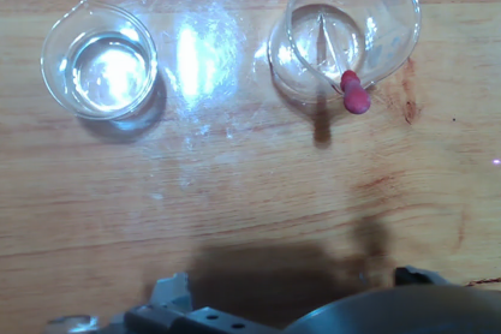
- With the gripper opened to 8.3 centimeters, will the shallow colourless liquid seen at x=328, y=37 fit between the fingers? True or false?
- true
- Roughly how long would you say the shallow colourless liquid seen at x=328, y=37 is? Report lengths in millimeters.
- approx. 66 millimeters
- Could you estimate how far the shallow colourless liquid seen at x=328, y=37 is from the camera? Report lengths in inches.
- approx. 16.6 inches
